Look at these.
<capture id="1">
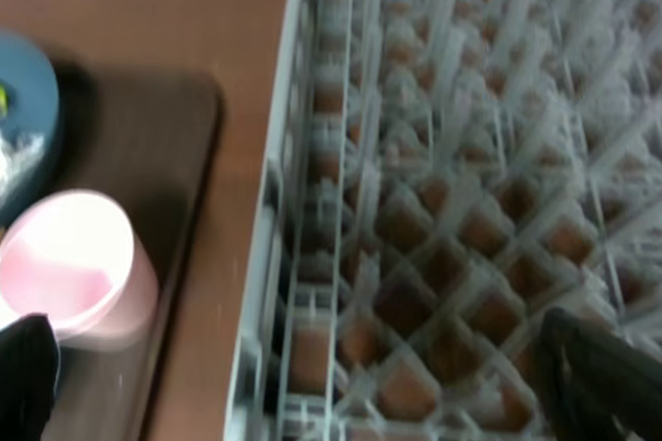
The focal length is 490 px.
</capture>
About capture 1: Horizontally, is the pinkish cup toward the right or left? left
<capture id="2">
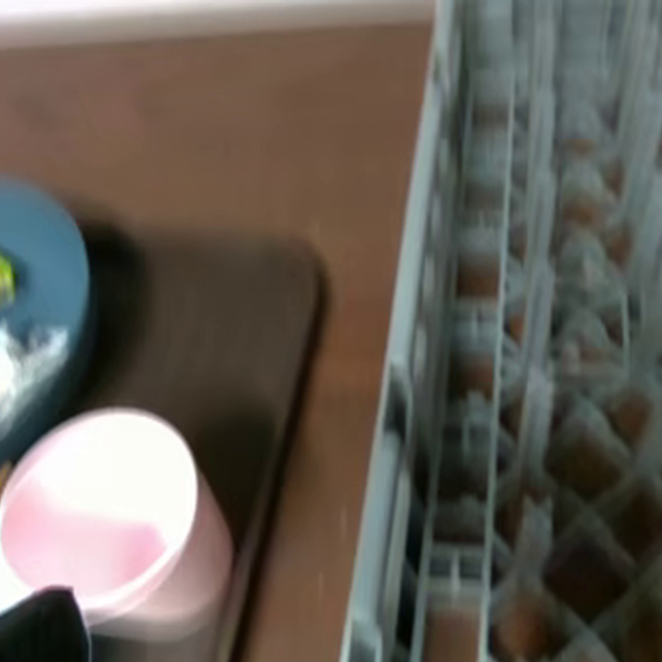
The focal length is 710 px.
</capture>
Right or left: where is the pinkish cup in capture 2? left
